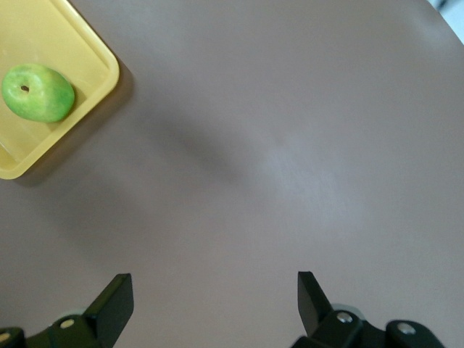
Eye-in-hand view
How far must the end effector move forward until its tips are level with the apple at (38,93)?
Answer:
220 millimetres.
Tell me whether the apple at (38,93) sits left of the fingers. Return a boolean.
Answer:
True
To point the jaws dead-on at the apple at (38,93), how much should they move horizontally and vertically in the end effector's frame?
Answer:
Left 243 millimetres / up 143 millimetres.
